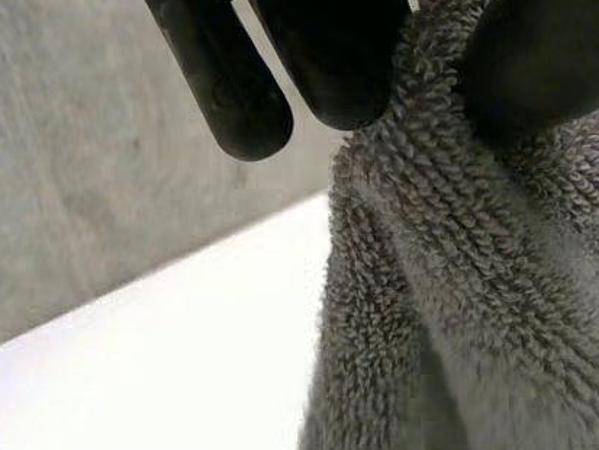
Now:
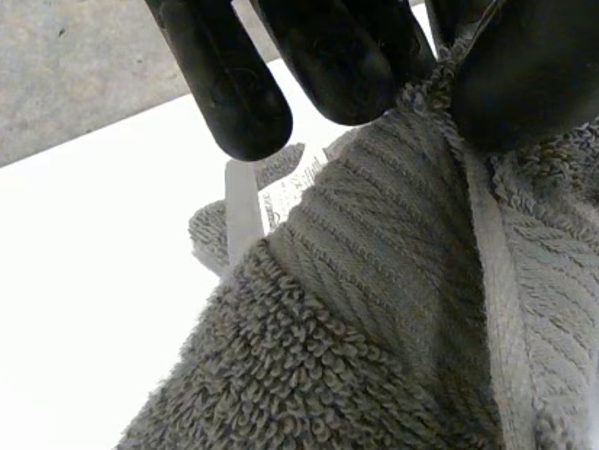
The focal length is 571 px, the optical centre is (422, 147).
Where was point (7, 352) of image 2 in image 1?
out of view
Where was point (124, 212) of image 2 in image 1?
out of view
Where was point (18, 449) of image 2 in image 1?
out of view
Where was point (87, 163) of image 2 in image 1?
out of view
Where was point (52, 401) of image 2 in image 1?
out of view
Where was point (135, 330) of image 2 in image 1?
out of view
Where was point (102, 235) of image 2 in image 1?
out of view
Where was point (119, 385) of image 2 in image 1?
out of view
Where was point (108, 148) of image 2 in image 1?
out of view
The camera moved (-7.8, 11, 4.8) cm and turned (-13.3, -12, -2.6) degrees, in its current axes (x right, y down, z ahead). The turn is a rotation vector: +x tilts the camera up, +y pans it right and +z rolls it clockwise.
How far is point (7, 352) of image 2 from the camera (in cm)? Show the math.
Same point in image 1: out of view, so can't triangulate
Depth ≈ 29.1 cm
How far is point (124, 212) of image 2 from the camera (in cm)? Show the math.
Same point in image 1: out of view, so can't triangulate
Depth ≈ 40.1 cm
